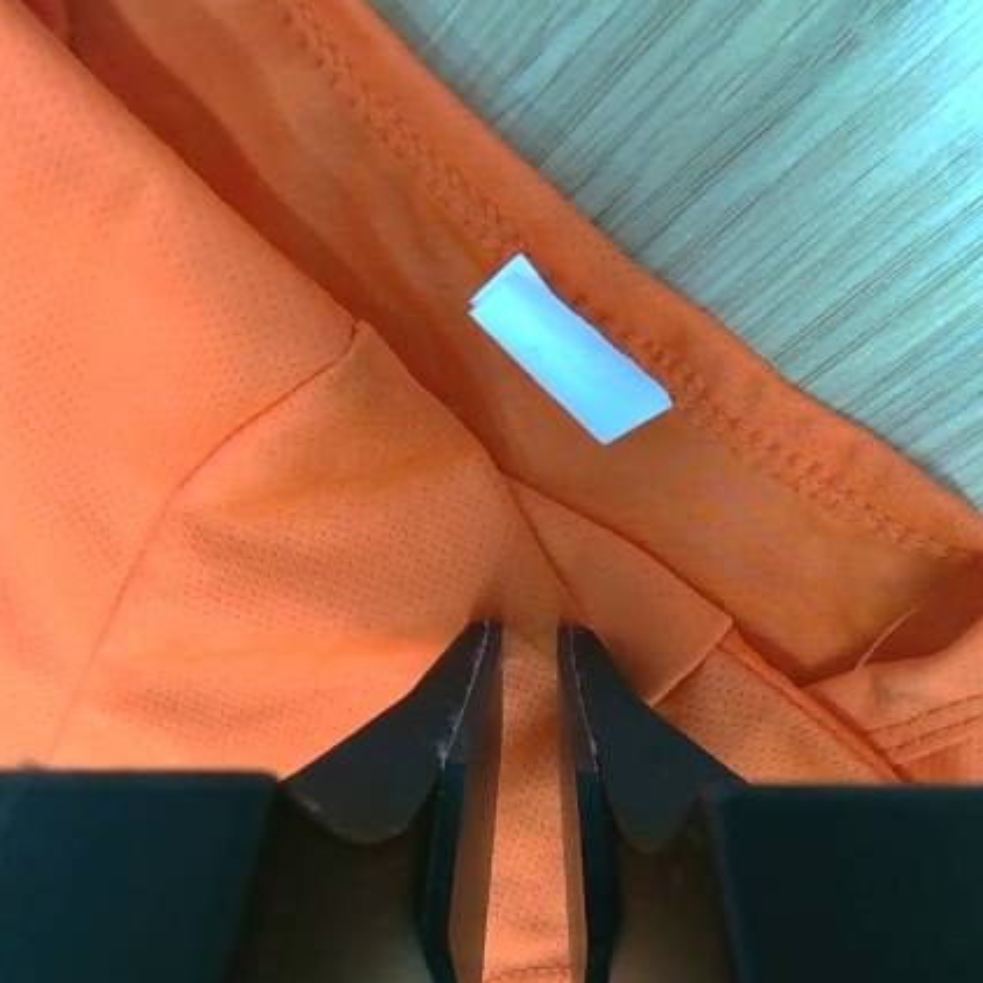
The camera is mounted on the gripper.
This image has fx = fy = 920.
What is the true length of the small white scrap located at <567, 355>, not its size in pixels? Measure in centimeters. 3.0 cm
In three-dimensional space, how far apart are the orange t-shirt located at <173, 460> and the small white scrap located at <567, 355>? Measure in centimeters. 7.6 cm
